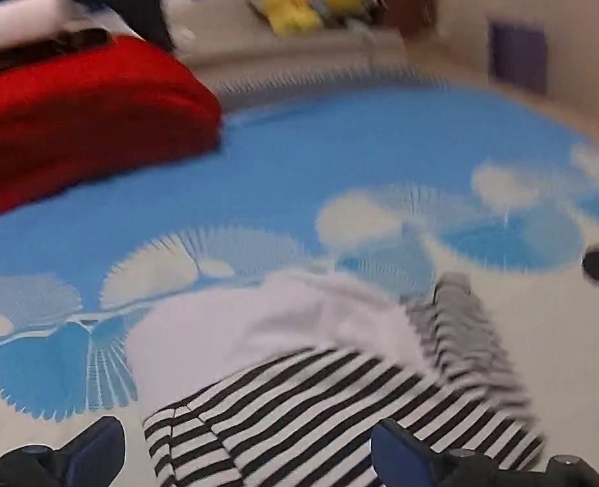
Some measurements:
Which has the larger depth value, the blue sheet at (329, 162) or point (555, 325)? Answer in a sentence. It's the blue sheet at (329, 162).
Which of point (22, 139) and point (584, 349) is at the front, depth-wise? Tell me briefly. Point (584, 349), by the look of it.
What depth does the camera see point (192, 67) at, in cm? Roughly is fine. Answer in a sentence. Point (192, 67) sits about 130 centimeters away.
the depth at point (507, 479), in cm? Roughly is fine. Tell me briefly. 8 centimeters, roughly.
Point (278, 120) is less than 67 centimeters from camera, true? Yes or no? no
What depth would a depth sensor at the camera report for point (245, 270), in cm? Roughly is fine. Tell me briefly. Looks like 62 centimeters.
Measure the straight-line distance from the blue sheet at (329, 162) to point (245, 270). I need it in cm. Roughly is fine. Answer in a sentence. That's roughly 37 centimeters.
